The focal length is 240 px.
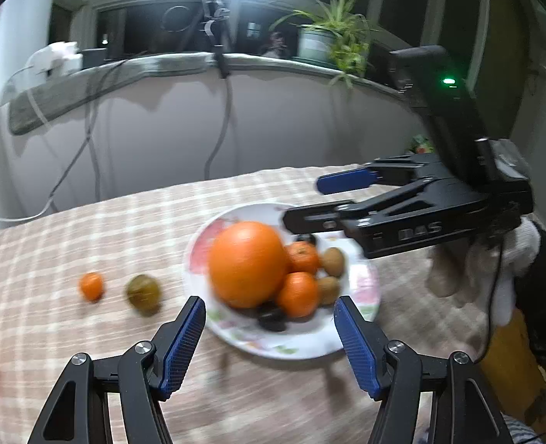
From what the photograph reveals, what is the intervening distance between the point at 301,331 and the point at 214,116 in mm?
430

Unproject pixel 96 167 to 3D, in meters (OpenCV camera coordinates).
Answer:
(-0.361, -0.118, 0.381)

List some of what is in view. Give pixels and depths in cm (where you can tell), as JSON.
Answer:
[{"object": "green-brown fruit", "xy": [143, 291], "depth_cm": 17.0}, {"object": "floral white plate", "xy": [313, 349], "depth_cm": 14.9}, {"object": "potted plant", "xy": [325, 36]}]

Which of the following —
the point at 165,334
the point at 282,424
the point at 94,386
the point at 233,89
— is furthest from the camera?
the point at 233,89

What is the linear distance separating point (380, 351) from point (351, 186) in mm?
166

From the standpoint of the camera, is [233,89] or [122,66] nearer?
[122,66]

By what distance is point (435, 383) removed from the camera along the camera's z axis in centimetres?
5.6

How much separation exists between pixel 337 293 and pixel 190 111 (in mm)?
416

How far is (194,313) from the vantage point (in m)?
0.10

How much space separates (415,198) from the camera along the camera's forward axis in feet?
0.35

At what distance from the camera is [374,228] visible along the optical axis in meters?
0.10

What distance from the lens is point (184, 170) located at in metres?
0.49

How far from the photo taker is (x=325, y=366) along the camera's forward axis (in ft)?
0.54

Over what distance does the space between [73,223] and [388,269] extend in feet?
1.37

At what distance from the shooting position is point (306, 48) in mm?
495

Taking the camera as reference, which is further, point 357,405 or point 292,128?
point 292,128

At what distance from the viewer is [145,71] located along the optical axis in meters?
0.31

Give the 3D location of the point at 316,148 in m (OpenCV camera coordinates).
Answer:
(0.117, -0.198, 0.612)
